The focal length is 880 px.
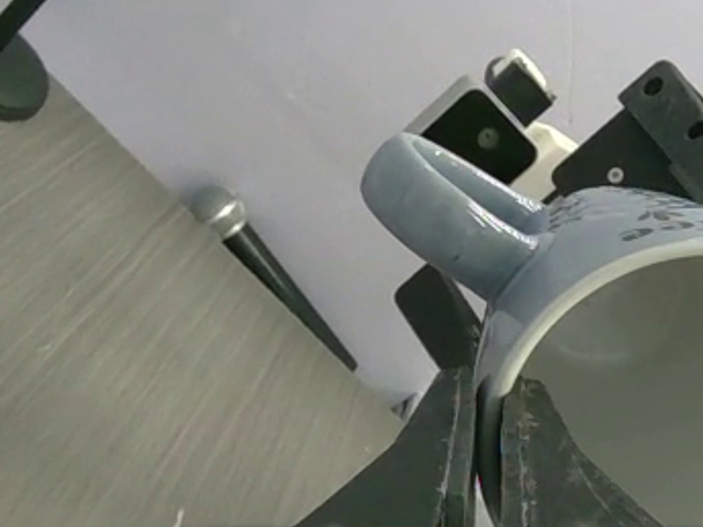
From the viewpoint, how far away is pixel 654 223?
0.14m

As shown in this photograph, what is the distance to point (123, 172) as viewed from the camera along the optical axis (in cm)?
79.4

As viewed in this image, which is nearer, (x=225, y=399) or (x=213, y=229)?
(x=225, y=399)

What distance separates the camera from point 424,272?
0.34m

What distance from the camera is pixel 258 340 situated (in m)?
0.79

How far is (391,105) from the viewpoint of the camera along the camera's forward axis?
0.79 metres

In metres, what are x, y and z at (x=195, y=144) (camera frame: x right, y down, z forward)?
(-0.138, -0.109, 0.844)

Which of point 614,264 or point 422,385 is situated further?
point 422,385

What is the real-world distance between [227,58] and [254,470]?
14.06 inches

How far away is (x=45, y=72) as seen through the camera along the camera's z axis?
76.8cm

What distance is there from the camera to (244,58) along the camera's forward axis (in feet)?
2.62

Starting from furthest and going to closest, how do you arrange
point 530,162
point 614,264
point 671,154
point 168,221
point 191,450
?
point 168,221 > point 191,450 > point 530,162 > point 671,154 > point 614,264

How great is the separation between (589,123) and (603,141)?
459mm

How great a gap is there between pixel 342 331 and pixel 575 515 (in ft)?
2.70

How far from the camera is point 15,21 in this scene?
0.71 meters

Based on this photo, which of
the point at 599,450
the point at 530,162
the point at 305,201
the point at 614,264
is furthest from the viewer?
the point at 305,201

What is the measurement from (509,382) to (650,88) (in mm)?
207

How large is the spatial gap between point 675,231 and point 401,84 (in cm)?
66.7

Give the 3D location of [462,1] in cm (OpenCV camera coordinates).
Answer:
(9.5, -21.9, 73.4)

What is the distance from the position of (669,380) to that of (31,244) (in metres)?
0.57

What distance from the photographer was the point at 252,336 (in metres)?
0.79

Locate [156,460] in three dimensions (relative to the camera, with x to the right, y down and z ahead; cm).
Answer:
(-12.9, 13.5, 62.8)

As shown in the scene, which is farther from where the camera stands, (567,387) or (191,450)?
(191,450)
